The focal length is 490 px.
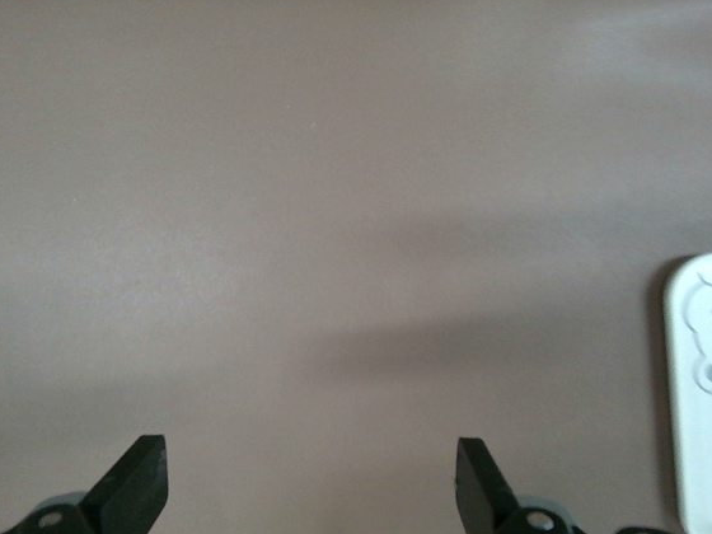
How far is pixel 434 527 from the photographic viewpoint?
1.170ft

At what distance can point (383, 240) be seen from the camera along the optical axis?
0.352 meters

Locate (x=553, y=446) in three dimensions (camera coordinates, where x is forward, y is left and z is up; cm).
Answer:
(36.0, -14.5, -13.2)

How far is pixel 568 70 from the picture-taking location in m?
0.358

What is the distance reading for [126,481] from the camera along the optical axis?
0.122 meters

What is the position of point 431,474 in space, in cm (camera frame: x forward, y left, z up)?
(35.6, -5.5, -15.1)

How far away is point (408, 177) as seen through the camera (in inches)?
13.89

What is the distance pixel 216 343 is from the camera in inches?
13.68

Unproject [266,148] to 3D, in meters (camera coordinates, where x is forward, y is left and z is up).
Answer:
(0.348, 0.063, 0.084)

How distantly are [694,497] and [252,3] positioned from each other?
1.569 ft

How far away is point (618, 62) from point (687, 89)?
54 millimetres

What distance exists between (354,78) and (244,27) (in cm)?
8.5

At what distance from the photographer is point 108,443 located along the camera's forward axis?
1.131ft

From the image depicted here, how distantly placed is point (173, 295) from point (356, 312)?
0.429ft

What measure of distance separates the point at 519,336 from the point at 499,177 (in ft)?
0.378

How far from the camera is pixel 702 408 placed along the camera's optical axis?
0.362 m

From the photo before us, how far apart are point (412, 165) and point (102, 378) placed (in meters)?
0.268

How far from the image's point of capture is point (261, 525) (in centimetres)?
35.0
